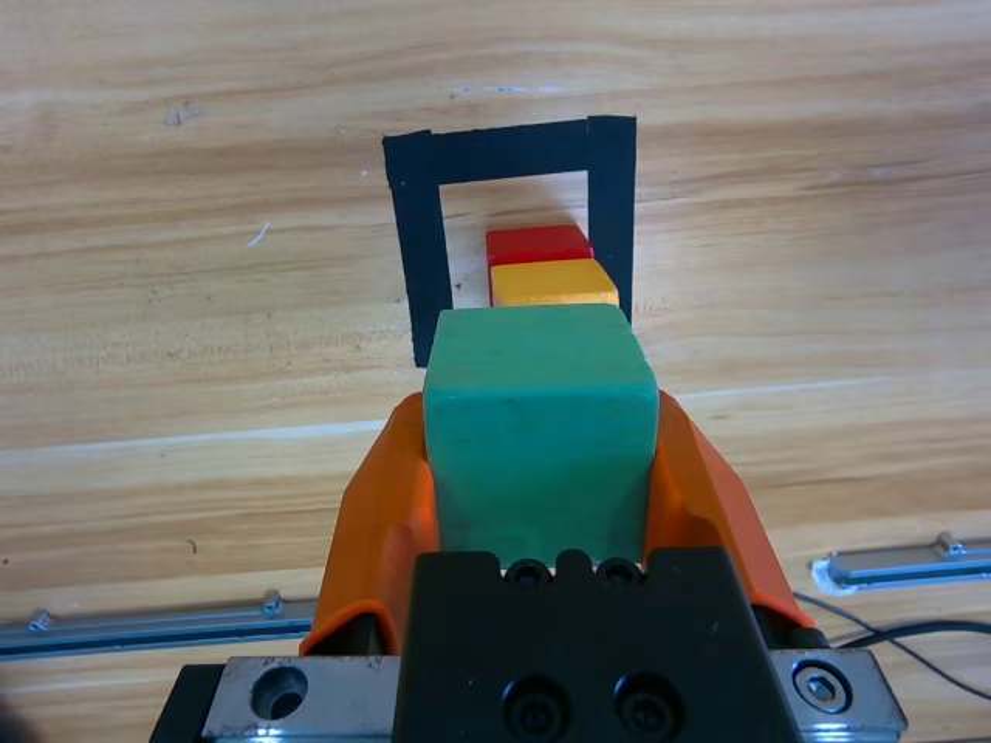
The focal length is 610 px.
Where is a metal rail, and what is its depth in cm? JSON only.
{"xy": [897, 567], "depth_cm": 34.0}
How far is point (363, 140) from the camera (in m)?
0.244
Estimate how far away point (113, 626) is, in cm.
34.5
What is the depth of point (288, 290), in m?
0.271
